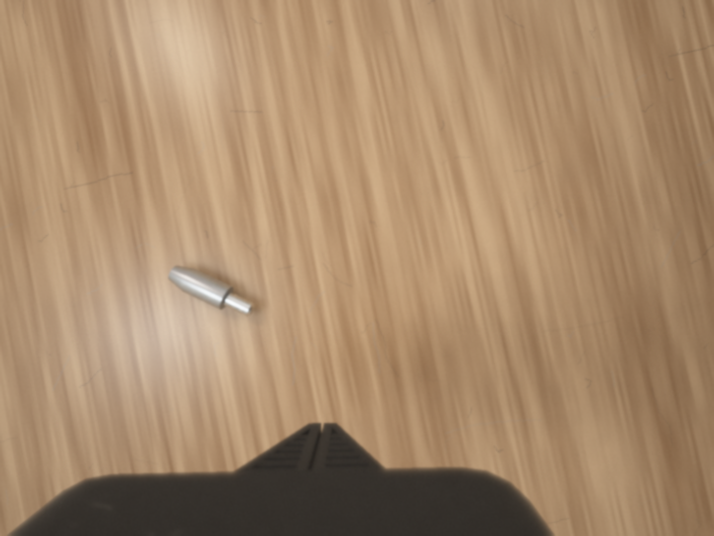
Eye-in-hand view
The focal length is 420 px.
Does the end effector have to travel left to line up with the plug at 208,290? yes
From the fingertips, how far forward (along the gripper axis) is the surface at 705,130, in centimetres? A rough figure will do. Something like 4 cm.
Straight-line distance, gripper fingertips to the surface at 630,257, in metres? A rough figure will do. My estimate: 0.13 m.
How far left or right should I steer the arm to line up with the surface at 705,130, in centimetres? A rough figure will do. It's 14 cm right.
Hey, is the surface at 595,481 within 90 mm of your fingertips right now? no
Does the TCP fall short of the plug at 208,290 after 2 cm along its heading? yes
